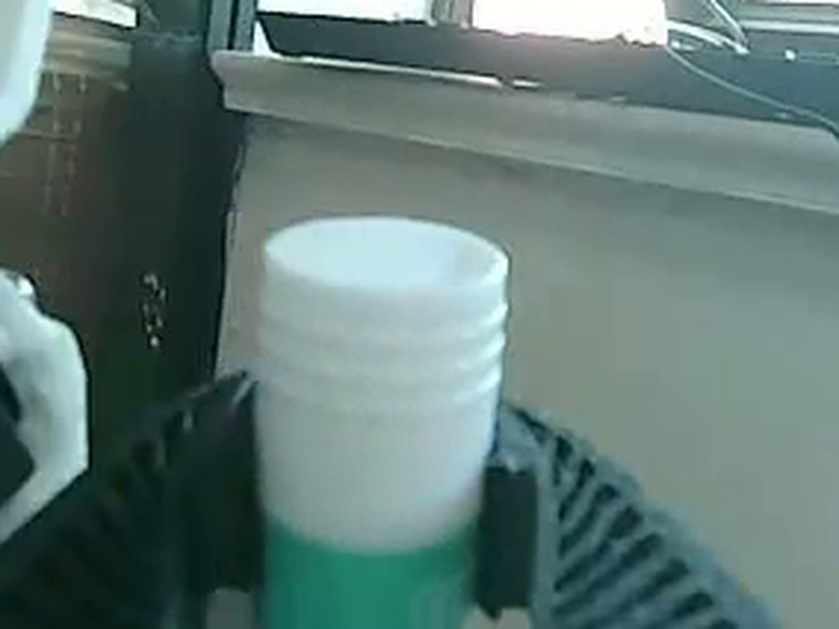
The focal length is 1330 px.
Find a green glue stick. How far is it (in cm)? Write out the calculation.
Position in the image: (385, 308)
Endpoints: (267, 546), (471, 551)
Size in pixels = sqrt((471 - 267)^2 + (551 - 546)^2) = 204 px
Real size: about 1.7 cm
Distance = focal length * real size / size in pixels = 1330 * 1.7 / 204 = 11.1 cm
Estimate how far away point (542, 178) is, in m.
0.551
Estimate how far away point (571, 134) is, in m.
0.515
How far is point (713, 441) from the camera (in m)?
0.508
